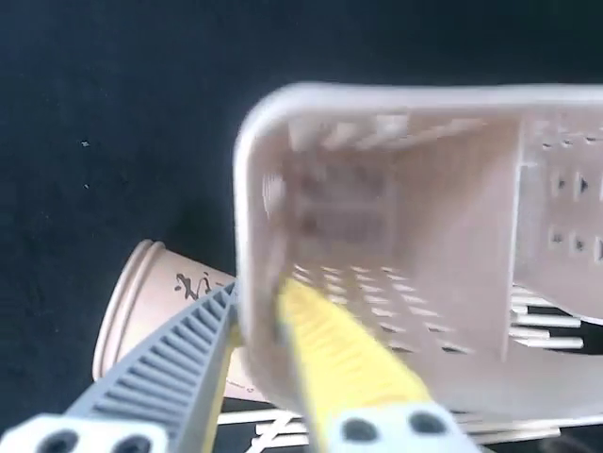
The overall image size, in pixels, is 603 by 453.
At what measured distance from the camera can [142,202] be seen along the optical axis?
0.258 metres

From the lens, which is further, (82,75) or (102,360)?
(82,75)

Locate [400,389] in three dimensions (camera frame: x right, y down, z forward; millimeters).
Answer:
(21, 32, 82)

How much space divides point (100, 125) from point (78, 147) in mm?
18

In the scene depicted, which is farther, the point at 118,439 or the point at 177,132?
the point at 177,132

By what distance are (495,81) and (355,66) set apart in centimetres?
8.6

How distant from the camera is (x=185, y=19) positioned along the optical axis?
256 millimetres

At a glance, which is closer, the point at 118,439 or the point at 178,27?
the point at 118,439

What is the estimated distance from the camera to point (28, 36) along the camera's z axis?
0.254 metres

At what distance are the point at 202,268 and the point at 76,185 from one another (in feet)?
0.347

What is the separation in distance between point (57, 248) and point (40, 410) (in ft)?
0.326

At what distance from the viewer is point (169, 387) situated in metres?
0.084

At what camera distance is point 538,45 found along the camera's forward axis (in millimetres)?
262

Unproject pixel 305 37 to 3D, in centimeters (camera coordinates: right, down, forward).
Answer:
(0.9, -11.0, 25.8)

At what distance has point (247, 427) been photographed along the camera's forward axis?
0.265m

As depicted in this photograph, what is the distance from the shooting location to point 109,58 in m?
0.256

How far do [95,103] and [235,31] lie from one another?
93mm

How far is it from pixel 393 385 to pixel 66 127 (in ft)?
0.809

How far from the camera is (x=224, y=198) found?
0.259 m

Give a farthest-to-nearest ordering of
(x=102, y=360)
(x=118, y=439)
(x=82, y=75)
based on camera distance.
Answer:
(x=82, y=75), (x=102, y=360), (x=118, y=439)

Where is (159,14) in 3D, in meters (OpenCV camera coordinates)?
(-0.078, -0.122, 0.256)

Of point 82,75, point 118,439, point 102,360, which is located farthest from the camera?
point 82,75

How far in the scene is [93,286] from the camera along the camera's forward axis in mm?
259
